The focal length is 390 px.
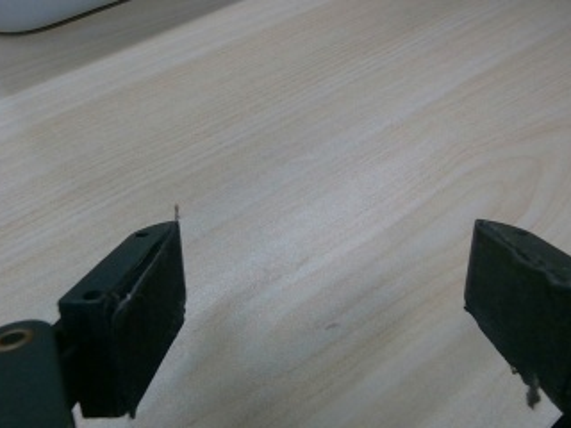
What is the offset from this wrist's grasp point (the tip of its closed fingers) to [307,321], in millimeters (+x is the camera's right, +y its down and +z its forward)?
(-6, 26, 7)

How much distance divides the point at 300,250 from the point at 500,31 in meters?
0.161

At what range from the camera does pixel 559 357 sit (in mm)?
63

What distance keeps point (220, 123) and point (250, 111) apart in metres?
0.014

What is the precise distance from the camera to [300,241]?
0.438 ft

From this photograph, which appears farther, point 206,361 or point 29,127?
point 29,127

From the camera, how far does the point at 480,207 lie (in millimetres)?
142

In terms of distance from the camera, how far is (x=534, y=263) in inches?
2.74

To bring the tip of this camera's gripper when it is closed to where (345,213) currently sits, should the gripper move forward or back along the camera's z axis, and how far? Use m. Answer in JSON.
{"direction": "forward", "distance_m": 0.026}

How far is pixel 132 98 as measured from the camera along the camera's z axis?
16.3 centimetres

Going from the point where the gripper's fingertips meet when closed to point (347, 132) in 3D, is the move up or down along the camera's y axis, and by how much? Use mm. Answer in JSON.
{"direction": "up", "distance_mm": 41}

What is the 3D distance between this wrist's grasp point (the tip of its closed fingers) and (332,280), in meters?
0.020

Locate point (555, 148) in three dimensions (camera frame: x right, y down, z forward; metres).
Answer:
(0.113, -0.027, 0.157)

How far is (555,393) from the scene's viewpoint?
64mm

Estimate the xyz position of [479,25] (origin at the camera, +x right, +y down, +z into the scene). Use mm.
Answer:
(100, -97, 195)

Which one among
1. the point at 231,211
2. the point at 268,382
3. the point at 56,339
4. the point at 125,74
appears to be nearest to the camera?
the point at 56,339

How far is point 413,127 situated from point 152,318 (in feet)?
0.424

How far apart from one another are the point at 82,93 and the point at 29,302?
8.9 cm

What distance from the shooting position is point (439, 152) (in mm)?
154

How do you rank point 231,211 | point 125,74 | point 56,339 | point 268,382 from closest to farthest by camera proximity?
point 56,339 < point 268,382 < point 231,211 < point 125,74

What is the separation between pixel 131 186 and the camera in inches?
5.60

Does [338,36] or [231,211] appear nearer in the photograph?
[231,211]

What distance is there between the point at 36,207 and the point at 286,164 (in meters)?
0.090

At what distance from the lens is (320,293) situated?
0.409ft

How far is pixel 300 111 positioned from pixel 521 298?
11.5 centimetres

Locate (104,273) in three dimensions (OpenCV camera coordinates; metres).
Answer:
(-0.033, 0.011, 0.070)
